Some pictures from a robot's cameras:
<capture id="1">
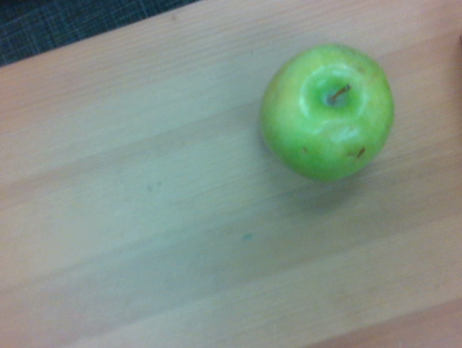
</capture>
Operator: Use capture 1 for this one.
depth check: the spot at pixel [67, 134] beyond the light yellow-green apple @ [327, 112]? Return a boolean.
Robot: True
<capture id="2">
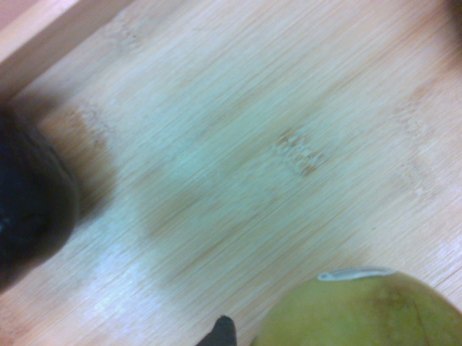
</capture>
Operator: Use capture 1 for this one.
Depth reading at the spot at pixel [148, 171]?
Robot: 33.4 centimeters.
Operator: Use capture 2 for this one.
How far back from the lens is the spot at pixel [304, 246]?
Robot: 18.3 centimeters.
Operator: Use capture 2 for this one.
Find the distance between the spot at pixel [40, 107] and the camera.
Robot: 17.3 centimeters.
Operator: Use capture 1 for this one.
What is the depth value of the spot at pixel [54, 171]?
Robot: 33.3 centimeters.
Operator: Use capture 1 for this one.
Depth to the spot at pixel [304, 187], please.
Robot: 33.4 centimeters.
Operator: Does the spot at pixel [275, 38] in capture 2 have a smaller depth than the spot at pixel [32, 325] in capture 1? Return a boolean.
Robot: True
